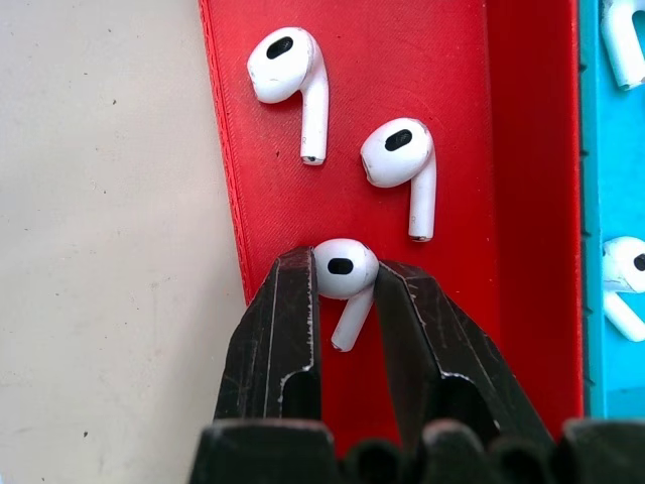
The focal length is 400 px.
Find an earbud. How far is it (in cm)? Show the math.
Pixel: (285, 65)
Opposite edges: (275, 31), (317, 165)
Size in the image = √((317 − 275)² + (165 − 31)²) = 140 px
Physical size ≈ 3.2 cm
Distance from the camera = focal length × physical size / size in the image = 400 × 3.2 / 140 = 9.1 cm
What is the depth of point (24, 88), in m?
0.10
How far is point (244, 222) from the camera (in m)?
0.10
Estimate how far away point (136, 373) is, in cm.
11.1
